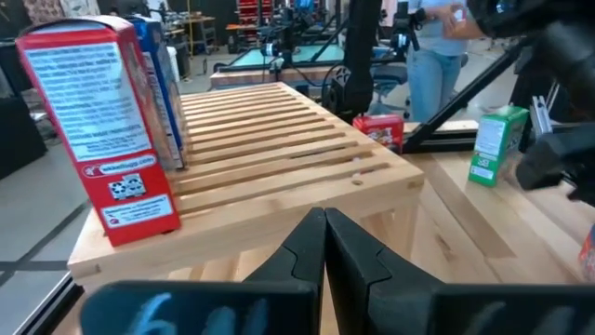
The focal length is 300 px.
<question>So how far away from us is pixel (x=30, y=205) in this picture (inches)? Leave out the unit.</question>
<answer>86</answer>
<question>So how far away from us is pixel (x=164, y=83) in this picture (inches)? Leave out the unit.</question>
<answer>9</answer>
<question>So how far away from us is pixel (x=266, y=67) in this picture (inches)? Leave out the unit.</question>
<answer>63</answer>
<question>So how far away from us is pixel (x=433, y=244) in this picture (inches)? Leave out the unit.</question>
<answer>16</answer>
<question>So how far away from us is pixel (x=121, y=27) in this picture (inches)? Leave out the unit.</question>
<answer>6</answer>
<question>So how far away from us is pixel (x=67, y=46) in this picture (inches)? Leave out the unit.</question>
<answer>5</answer>
